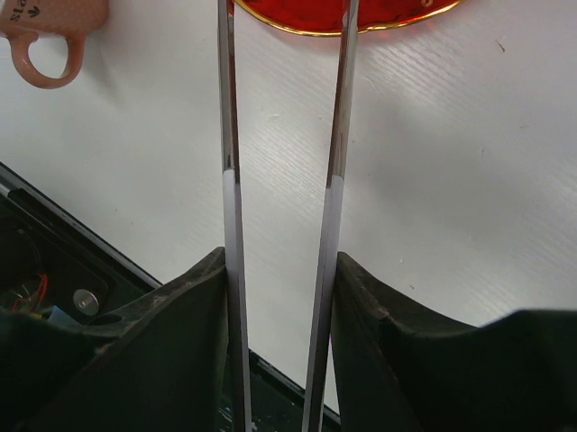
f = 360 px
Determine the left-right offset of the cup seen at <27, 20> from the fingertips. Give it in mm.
About 148mm left.
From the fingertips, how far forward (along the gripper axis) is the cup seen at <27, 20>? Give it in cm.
13.4cm from the fingertips.
